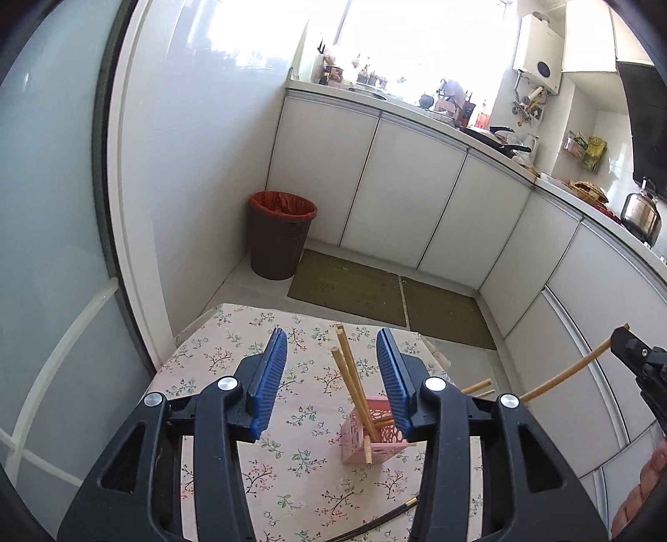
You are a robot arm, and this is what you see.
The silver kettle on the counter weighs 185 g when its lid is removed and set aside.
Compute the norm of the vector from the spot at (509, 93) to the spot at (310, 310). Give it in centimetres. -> Close to 178.1 centimetres.
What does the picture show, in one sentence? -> It shows a wrist-level view of a gripper above a kitchen table, with wooden sticks in front of it and cabinets in the background.
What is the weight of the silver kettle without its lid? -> The silver kettle weighs 185 g without its lid.
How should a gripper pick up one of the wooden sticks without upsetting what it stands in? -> Grip it gently near its upper end and lift it slowly along its length.
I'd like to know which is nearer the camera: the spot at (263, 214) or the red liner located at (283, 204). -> It looks like the spot at (263, 214) is nearer.
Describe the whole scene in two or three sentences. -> A gripper with two blue-padded fingers reaches over a table with a floral cover, where thin wooden sticks stand in a small pink container. Behind it is a kitchen with pale cabinets, a cluttered counter beneath a bright window and a bin on the floor. Part of another dark gripper or tool is visible at the right edge, holding a wooden stick.
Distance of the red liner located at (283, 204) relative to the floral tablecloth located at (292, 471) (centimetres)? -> Straight line: 97.0 centimetres.
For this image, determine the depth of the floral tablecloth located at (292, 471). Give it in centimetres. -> It's roughly 28.1 centimetres from the lens.
